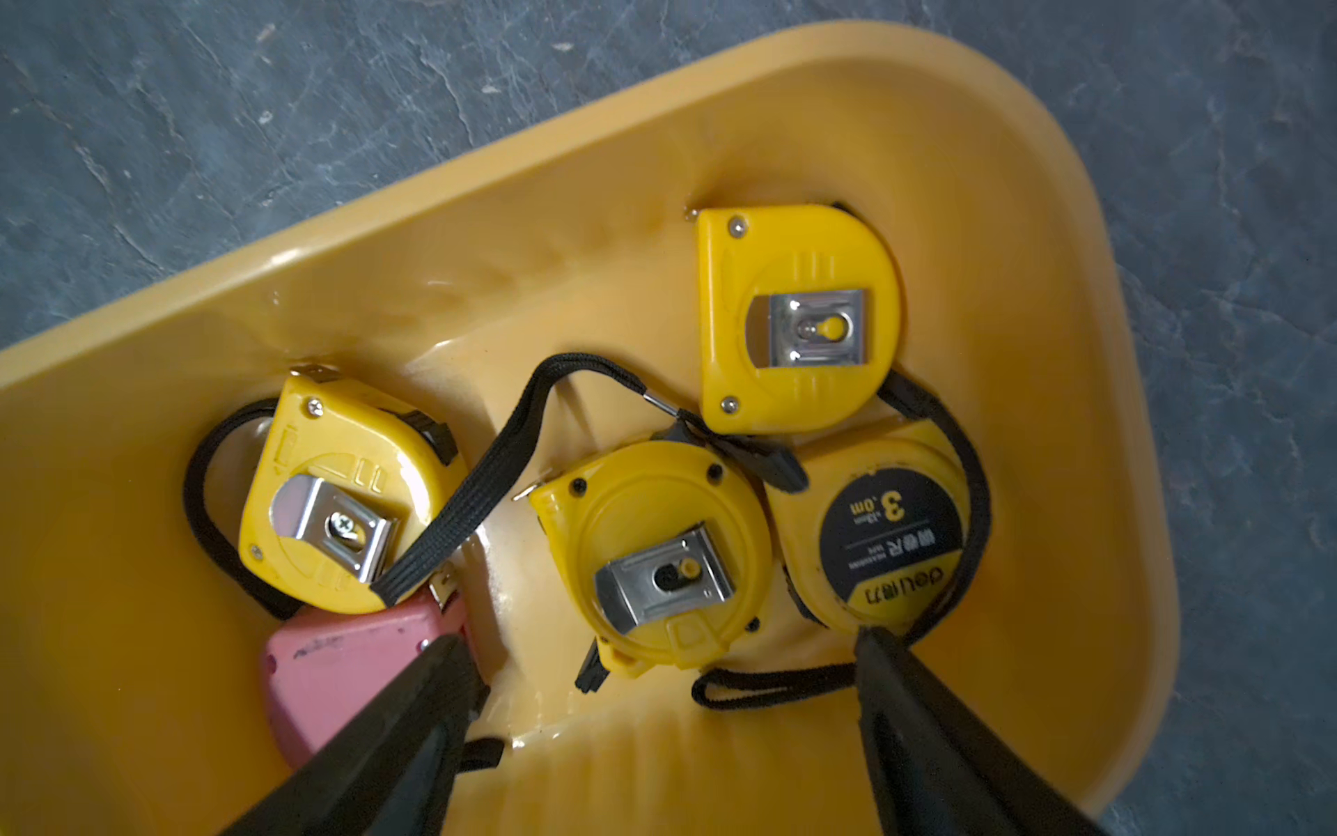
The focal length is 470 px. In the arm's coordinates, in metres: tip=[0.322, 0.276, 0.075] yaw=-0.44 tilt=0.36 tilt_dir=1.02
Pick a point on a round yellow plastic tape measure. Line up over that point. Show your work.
Round yellow plastic tape measure: at (870, 532)
Going straight down, the gripper lands at: (657, 598)
Gap right in the image ≈ 0.059 m
Gap up in the image ≈ 0.015 m
Image right, in the arm's axes = (cos(yaw), sin(yaw)) = (cos(-0.44), sin(-0.44)) = (0.905, -0.426)
Image up, in the arm's axes = (-sin(yaw), cos(yaw)) = (0.426, 0.905)
Move = gap right * image right + gap up * image up = 0.059 * (0.905, -0.426) + 0.015 * (0.426, 0.905) = (0.060, -0.012) m
Target = tip + move = (0.322, 0.276) + (0.060, -0.012) = (0.382, 0.264) m
Length of the move = sqrt(0.060^2 + (-0.012)^2) = 0.061 m
Lined up before moving (within 0.02 m)? 0.061 >= 0.02, so no
